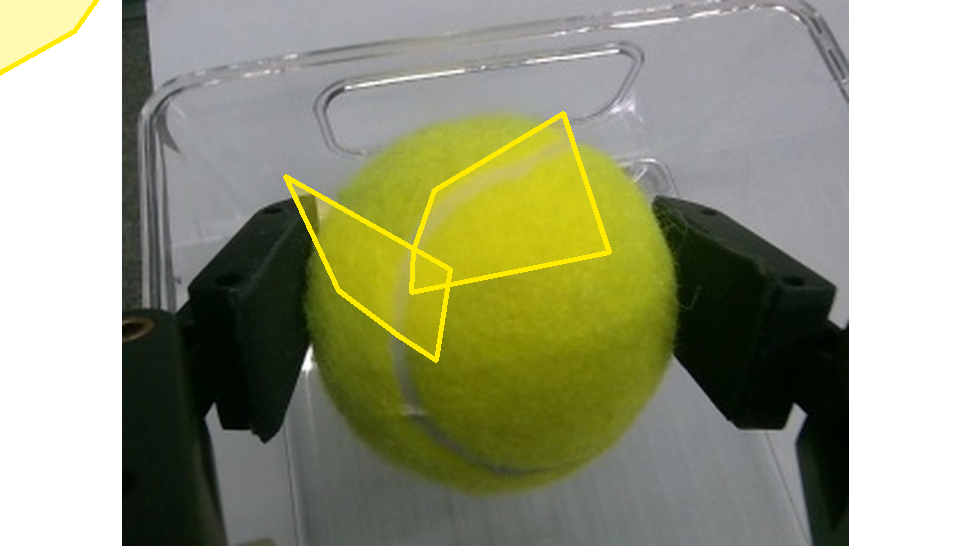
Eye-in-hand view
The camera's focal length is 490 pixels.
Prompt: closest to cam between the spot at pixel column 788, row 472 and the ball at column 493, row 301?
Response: The ball at column 493, row 301.

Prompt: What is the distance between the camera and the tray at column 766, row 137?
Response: 20.1 cm.

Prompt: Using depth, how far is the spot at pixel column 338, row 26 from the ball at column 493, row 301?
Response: 18.0 cm.

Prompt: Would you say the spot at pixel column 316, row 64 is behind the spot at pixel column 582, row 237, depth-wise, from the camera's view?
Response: Yes.

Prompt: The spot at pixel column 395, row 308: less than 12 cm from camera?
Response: Yes.

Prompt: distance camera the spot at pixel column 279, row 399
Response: 8.4 cm.

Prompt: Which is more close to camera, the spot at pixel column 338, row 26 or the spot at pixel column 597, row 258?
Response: The spot at pixel column 597, row 258.

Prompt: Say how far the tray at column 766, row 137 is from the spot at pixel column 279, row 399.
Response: 20.2 cm.

